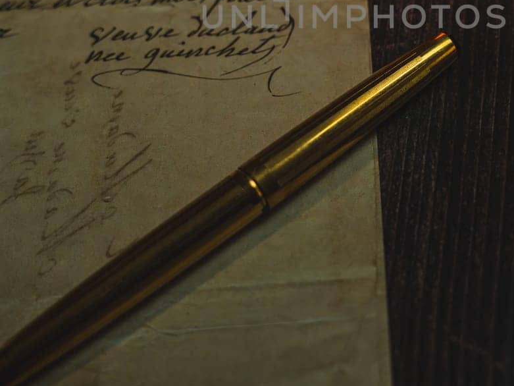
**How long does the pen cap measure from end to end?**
Approximately 0.065 m.

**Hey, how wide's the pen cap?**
Close to 0.013 m.

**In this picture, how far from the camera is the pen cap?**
Around 0.339 m.

